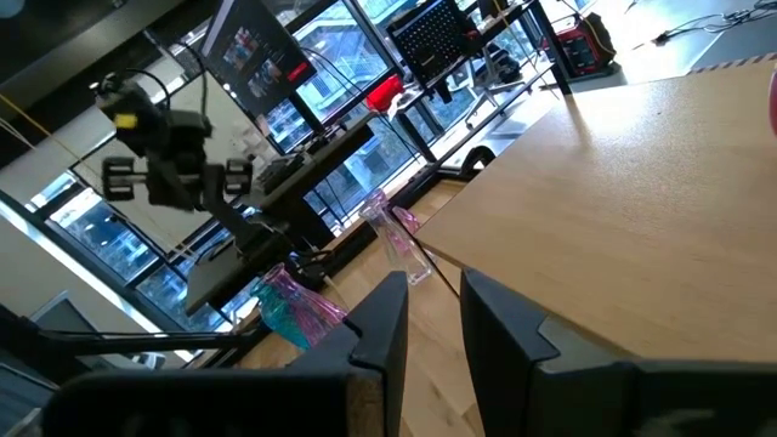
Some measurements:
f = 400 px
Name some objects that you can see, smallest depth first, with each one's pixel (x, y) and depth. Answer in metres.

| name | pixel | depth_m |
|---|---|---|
| pink glass vase | [403, 254] | 0.617 |
| black computer monitor | [244, 46] | 1.245 |
| black computer monitor | [431, 38] | 2.338 |
| red object | [380, 98] | 2.889 |
| red object | [586, 44] | 2.975 |

